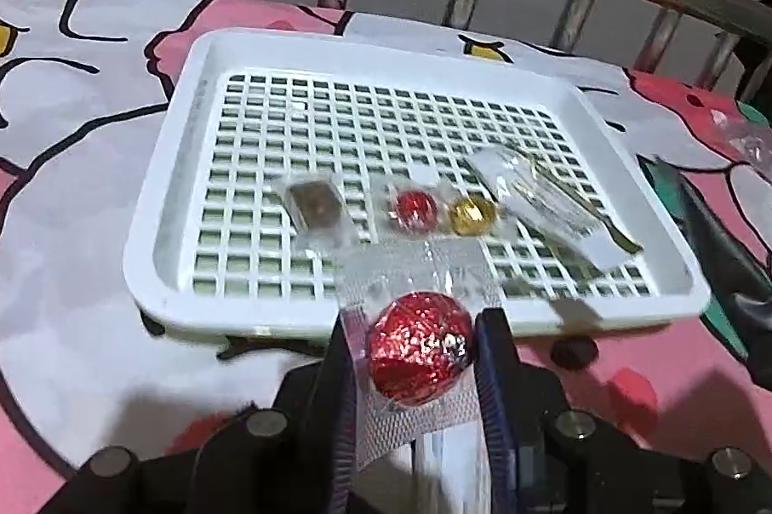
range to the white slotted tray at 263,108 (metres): 0.337
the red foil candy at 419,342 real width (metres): 0.028
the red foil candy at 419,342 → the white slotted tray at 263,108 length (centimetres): 26.2
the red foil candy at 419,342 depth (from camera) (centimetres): 11.4
